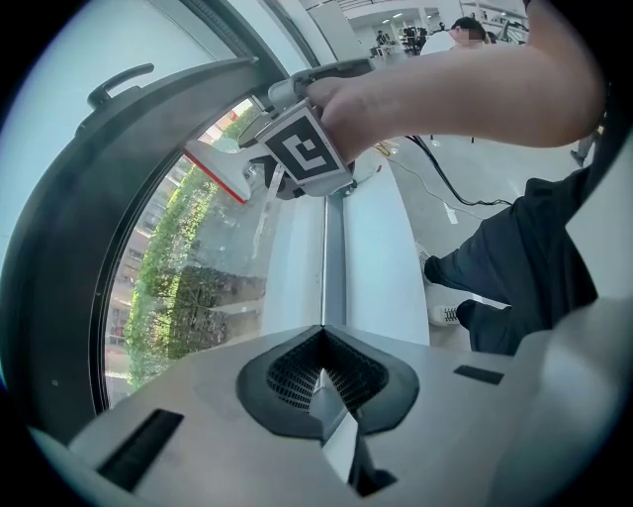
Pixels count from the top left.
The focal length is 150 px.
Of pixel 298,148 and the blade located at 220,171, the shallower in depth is pixel 298,148.
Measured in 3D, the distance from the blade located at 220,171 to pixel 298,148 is 20 cm.
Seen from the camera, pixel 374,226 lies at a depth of 65 cm.
